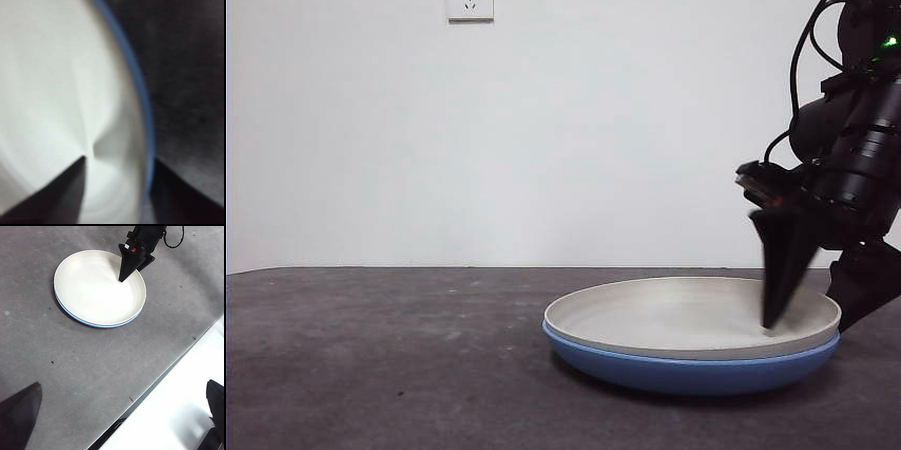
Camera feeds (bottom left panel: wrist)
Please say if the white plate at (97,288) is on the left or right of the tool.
left
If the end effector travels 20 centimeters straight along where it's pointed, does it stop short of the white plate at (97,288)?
yes
